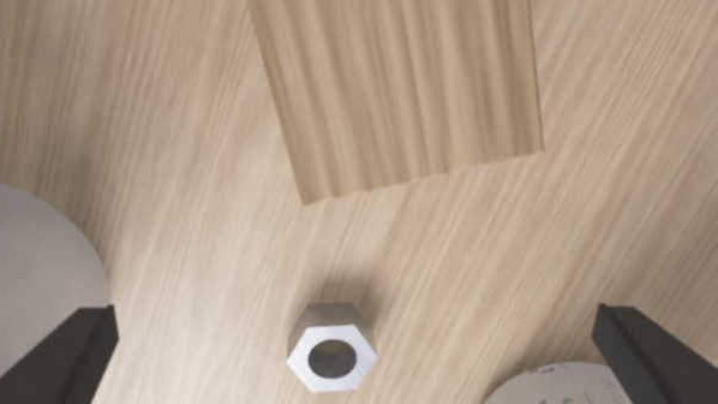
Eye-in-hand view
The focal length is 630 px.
How far is it from the fingertips to the cube at pixel (396, 73)? Answer: 5.4 cm
The gripper tips — how far from the nut at pixel (335, 363)? Answer: 8.3 cm
Can you see if the spot at pixel (705, 16) is left of the fingertips? Answer: no
To center the spot at pixel (684, 1) on the gripper's axis, what sideways and vertical motion is required? Answer: 9.6 cm right, 5.7 cm up
Could you work out how far sideways the hand needs to shift to line up with the spot at pixel (466, 302)? Answer: 4.2 cm right
Depth of the spot at pixel (466, 302) from the viewer? Answer: 21.5 cm
